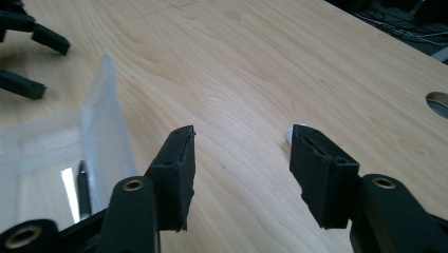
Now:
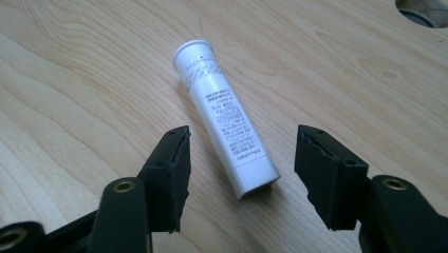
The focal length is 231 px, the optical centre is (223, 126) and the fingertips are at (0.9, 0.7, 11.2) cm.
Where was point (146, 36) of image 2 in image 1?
[260, 110]
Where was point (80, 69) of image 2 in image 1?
[224, 129]
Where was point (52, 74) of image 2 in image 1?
[208, 131]
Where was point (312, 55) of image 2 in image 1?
[366, 133]
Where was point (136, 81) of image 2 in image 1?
[258, 140]
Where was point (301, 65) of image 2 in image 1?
[359, 140]
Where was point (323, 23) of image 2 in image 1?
[374, 110]
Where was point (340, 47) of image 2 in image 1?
[386, 130]
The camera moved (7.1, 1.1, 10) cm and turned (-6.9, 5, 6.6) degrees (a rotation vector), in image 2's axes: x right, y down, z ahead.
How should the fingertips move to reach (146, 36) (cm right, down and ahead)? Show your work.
Match in image 1: (260, 110)
Lens distortion: small
Corrected for the turn = (260, 110) rotated by (6.9, -5, -6.6) degrees = (236, 79)
Parallax in x = 236 - 146 = 90 px
Pixels from centre = 236 - 223 = 13 px
Depth = (focal length * move right - pixels from centre * move ahead) / parallax = (231 * 7.1 - 13 * 10) / 90 = (1640.1 - 130) / 90 = 1510.1 / 90 = 16.8 cm
Right of the camera = (x - centre x) * depth / focal length = (146 - 223) * 16.8 / 231 = -5.6 cm
Down from the camera = (y - centre y) * depth / focal length = (36 - 126) * 16.8 / 231 = -6.5 cm
From the fingertips = (right, down, depth) - fingertips = (-5.6, -6.5, 16.8) - (0.9, 0.7, 11.2) = (-6.5, -7.2, 5.6) cm
Between the fingers? no
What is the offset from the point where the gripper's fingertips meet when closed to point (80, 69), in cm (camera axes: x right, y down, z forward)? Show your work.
Match in image 1: (224, 129)
Lens distortion: small
Corrected for the turn = (224, 129) rotated by (6.9, -5, -6.6) degrees = (202, 102)
Parallax in x = 202 - 80 = 122 px
Pixels from centre = 202 - 223 = -21 px
Depth = (focal length * move right - pixels from centre * move ahead) / parallax = (231 * 7.1 - (-21) * 10) / 122 = (1640.1 - (-210)) / 122 = 1850.1 / 122 = 15.2 cm
Right of the camera = (x - centre x) * depth / focal length = (80 - 223) * 15.2 / 231 = -9.4 cm
Down from the camera = (y - centre y) * depth / focal length = (69 - 126) * 15.2 / 231 = -3.8 cm
From the fingertips = (right, down, depth) - fingertips = (-9.4, -3.8, 15.2) - (0.9, 0.7, 11.2) = (-10.3, -4.5, 4.0) cm
Between the fingers? no
